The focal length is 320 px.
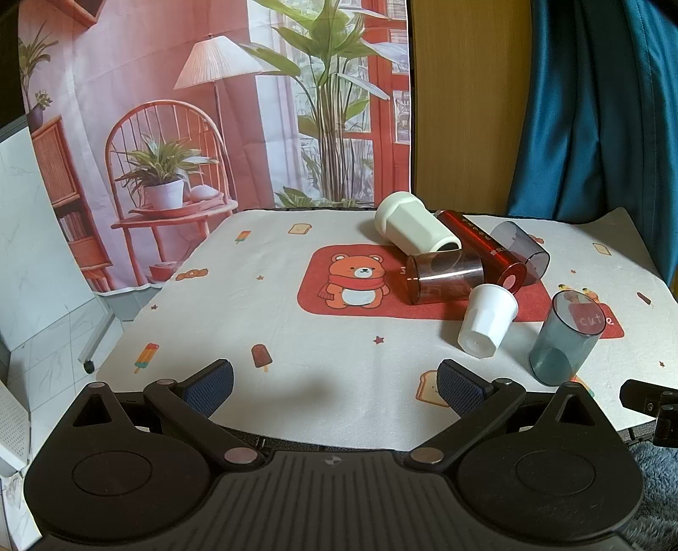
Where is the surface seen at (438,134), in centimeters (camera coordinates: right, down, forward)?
(25.6, -37.4, 68.3)

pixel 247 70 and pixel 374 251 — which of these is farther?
pixel 247 70

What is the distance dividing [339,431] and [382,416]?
45 millimetres

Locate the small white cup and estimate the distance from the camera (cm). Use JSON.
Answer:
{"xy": [487, 320], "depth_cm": 31.2}

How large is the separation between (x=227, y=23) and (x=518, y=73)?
2.180 feet

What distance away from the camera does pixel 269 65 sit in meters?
0.620

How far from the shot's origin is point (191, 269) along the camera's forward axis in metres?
0.524

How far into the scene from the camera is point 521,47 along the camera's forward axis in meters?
0.410

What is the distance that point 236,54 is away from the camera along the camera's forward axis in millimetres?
589

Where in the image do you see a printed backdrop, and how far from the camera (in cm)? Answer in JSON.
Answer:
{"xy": [211, 106], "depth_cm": 67.3}

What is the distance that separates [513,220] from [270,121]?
62.7cm

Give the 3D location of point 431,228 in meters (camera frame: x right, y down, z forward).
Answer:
(0.140, -0.084, 0.435)

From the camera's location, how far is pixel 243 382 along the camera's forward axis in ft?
1.091

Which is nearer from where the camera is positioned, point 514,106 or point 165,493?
point 165,493

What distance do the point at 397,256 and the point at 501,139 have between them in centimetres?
38.4

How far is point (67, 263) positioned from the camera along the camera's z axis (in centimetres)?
111.7

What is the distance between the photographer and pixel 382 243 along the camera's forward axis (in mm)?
543

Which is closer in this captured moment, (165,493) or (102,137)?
(165,493)

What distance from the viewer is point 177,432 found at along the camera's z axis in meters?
0.069
